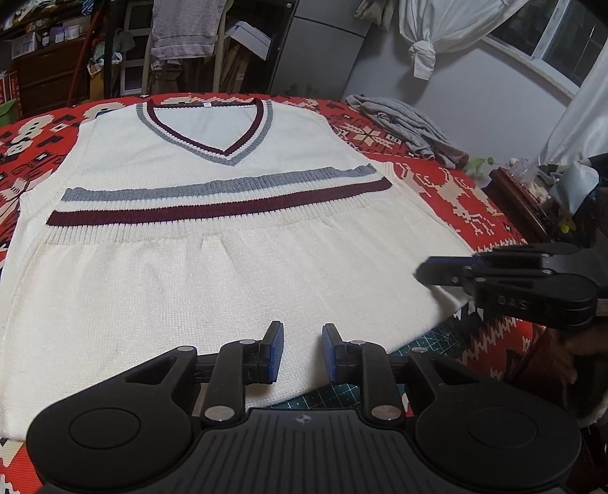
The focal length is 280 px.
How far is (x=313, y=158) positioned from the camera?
0.315m

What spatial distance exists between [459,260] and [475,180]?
1137mm

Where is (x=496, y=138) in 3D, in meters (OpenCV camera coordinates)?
(0.842, -0.555, 0.940)

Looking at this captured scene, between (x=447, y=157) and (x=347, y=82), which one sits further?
(x=347, y=82)

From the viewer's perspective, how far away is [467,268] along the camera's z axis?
7.23 inches

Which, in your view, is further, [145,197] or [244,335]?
[145,197]

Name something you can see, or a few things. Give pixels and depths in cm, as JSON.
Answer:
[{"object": "green cutting mat", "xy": [334, 397], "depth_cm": 15.2}, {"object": "vest", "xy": [228, 274], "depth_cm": 18.0}]

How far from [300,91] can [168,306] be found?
1.721 metres

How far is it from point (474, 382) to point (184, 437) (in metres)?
0.078

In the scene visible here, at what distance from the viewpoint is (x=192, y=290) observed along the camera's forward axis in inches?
6.49

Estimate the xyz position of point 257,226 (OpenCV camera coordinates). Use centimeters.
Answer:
(-3.6, -2.9, 21.0)

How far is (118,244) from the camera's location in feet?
0.538

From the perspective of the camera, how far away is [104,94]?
1008 millimetres

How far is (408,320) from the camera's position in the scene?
201 mm

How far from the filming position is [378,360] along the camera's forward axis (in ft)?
0.295

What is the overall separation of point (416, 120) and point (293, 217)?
40.6 centimetres

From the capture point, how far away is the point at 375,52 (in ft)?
4.433

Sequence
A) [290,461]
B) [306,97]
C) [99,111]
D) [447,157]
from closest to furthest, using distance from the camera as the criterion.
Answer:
[290,461] < [99,111] < [447,157] < [306,97]
